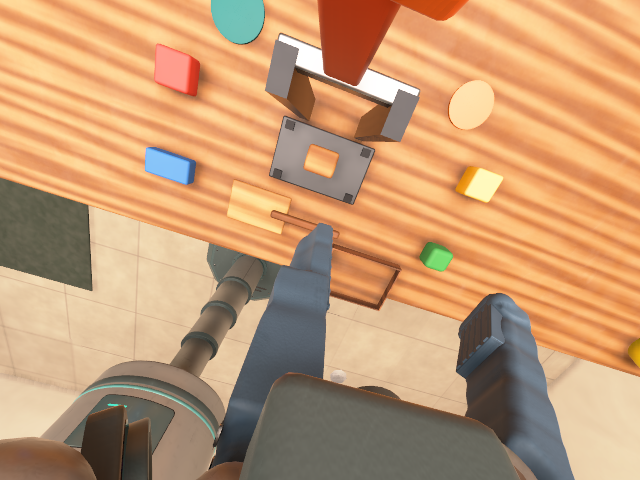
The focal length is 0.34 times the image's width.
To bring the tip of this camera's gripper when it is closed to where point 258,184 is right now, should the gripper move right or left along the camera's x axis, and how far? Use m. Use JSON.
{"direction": "left", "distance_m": 0.137}

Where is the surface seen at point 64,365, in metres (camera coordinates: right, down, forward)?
(-2.145, 1.054, 1.991)

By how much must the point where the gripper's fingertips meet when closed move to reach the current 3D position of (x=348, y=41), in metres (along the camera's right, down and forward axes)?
(0.011, -0.109, -0.027)

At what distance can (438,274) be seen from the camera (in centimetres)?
58.0

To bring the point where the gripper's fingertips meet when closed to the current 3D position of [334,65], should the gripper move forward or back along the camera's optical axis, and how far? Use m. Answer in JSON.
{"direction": "forward", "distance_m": 0.019}

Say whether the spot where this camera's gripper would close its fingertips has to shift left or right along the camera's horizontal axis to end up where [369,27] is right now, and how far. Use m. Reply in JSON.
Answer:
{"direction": "right", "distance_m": 0.017}

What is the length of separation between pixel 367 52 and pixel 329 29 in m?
0.02

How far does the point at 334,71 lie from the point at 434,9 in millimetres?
144

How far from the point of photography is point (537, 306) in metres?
0.61

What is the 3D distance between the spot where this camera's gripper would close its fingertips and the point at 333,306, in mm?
1579

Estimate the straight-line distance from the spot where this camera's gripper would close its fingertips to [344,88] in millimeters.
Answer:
155

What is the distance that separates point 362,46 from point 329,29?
0.02 metres

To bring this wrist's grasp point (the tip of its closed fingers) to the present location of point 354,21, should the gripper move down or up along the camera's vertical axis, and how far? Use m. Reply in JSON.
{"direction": "up", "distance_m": 0.099}

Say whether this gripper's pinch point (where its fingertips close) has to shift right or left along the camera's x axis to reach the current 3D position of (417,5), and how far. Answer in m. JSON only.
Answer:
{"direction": "right", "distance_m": 0.021}

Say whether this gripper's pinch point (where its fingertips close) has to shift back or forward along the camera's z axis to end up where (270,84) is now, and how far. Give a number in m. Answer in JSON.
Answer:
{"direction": "forward", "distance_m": 0.055}

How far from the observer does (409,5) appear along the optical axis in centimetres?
6.3

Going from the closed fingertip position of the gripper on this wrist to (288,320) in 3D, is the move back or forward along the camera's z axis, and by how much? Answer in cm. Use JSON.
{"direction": "back", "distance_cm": 8.0}

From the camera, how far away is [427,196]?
508 mm

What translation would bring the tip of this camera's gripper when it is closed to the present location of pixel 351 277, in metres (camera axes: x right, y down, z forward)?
(0.074, 0.087, 0.436)

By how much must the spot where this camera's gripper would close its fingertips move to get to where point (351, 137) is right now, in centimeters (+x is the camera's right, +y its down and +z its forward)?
(5.8, -20.8, 31.8)
